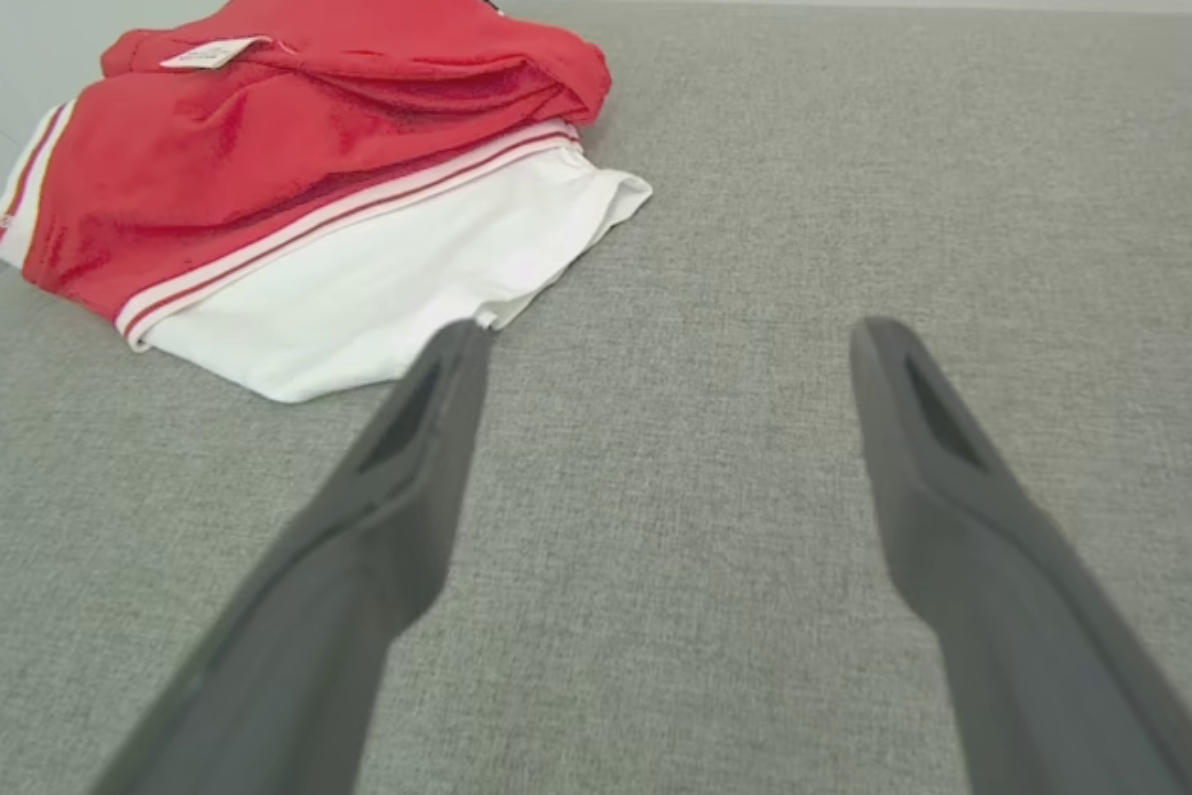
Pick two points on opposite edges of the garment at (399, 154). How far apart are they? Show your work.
Physical span ≈ 21.4 cm
Edge pixels: (37, 286), (608, 78)
Span in pixels = sqrt((608 - 37)^2 + (286 - 78)^2) = 608 px
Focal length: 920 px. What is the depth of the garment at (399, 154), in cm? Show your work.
Depth = focal length * physical span / span in pixels = 920 * 21.4 / 608 = 32.4 cm
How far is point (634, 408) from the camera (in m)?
0.250
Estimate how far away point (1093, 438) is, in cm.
23.0
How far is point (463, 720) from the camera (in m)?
0.199
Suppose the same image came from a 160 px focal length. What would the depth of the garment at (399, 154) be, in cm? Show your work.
Depth = focal length * physical span / span in pixels = 160 * 21.4 / 608 = 5.6 cm
